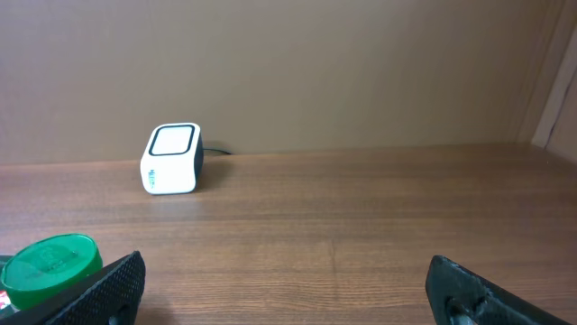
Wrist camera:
[request] remaining gripper advance to the green container near (x=59, y=260), in cm? Leave out the unit.
[reply] 11.8
[request] If I wanted my jaws lined up with the green container near (x=59, y=260), how far would I slide sideways, in cm?
[reply] left: 19.6
